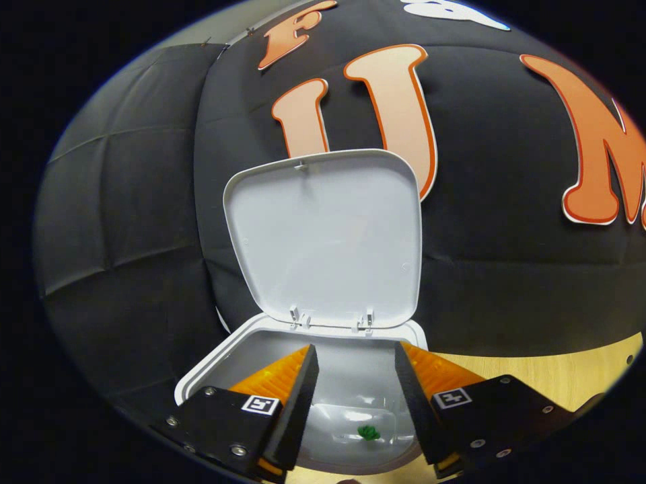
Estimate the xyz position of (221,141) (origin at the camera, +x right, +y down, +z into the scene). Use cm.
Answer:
(-27.0, -29.3, 46.1)

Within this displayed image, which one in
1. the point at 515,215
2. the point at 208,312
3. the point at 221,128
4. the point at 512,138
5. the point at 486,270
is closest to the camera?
the point at 512,138

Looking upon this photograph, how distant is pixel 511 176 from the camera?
0.209m

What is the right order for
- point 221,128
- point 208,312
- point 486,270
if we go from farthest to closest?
point 208,312
point 221,128
point 486,270

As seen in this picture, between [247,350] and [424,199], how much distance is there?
37.2 cm

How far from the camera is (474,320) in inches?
13.01

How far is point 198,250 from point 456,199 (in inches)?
24.96

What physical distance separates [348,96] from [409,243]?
287 millimetres

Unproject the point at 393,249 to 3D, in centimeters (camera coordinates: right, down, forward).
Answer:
(6.9, 0.8, 20.5)

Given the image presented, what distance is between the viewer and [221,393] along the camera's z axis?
0.075 m

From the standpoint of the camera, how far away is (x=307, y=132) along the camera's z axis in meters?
0.347

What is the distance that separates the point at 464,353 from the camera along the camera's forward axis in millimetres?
380

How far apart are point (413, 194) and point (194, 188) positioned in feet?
1.949

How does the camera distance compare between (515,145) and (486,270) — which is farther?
(486,270)

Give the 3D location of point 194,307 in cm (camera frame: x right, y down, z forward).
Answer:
(-37.2, 20.4, 51.2)

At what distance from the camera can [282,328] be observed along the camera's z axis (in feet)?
0.915

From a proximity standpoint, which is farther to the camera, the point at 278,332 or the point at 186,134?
the point at 186,134

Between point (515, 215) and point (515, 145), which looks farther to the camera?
point (515, 215)

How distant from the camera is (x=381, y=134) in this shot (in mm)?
285

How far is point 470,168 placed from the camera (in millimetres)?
246

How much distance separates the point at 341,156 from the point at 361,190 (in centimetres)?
3.9

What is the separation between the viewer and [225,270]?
0.578m

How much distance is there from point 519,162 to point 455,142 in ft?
0.344
